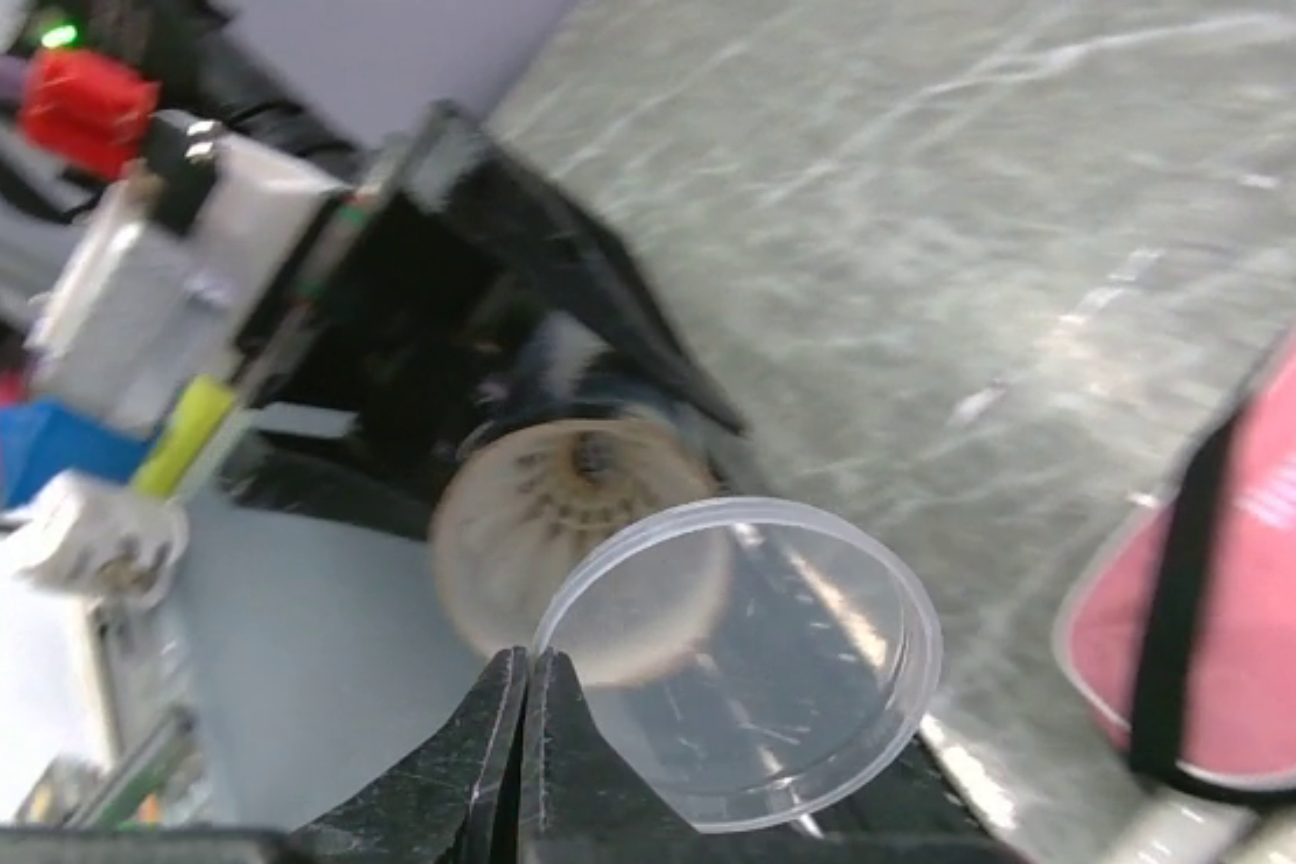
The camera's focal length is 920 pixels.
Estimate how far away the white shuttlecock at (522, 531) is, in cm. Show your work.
Physical size ≈ 6.3 cm
Edge pixels: (443, 596), (657, 423)
Size in pixels = √((657 - 443)² + (596 - 423)²) = 275 px
Distance = focal length × physical size / size in pixels = 920 × 6.3 / 275 = 21.1 cm
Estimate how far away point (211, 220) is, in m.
0.193
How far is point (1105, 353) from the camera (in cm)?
40.1
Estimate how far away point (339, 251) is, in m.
0.221
